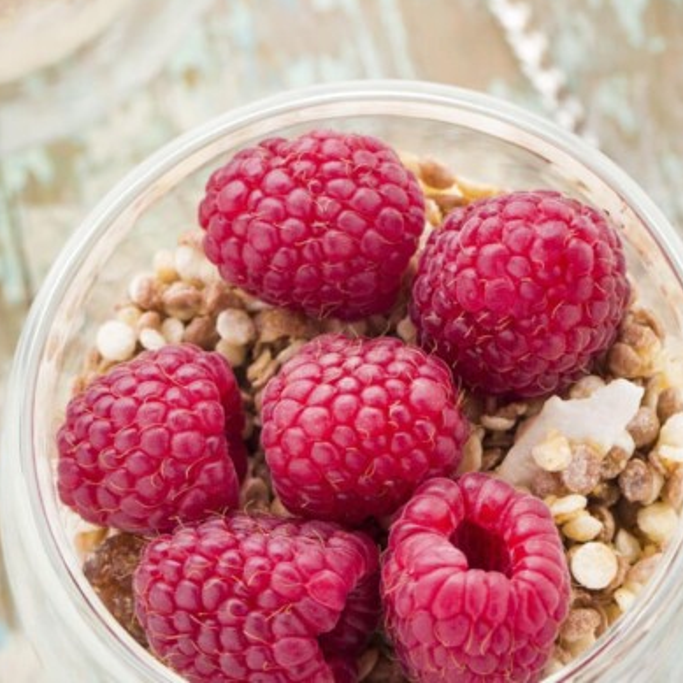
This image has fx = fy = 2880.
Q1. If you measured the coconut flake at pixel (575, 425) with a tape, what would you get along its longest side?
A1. around 0.7 in

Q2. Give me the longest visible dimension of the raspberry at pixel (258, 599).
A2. around 0.9 in

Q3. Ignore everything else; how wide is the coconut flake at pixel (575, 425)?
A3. around 0.3 in

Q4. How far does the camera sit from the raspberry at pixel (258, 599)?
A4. around 10.5 in

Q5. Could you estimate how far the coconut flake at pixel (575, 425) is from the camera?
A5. around 11.2 in

